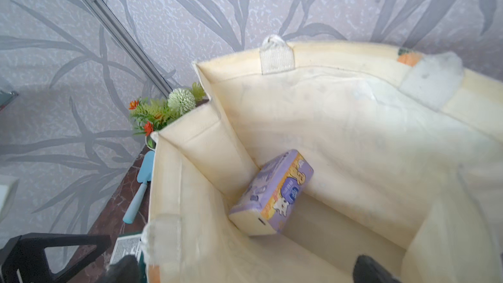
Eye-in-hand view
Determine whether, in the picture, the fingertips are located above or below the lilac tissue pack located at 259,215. Below.
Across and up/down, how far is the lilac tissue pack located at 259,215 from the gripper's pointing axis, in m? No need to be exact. 0.02 metres to the right, 0.14 metres down.
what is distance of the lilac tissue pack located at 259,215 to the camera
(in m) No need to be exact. 0.31 metres.
